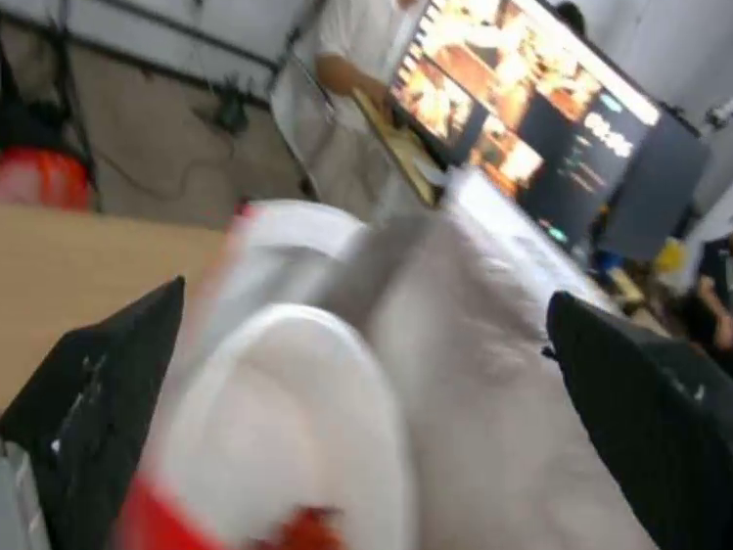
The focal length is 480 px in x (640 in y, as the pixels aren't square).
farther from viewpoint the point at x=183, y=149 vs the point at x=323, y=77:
the point at x=183, y=149
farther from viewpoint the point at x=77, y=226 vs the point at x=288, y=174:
the point at x=288, y=174
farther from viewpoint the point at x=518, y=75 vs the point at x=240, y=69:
the point at x=240, y=69
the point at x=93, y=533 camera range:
0.08 meters
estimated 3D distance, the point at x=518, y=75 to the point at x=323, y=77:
0.75 meters
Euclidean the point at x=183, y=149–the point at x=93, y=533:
2.48 meters
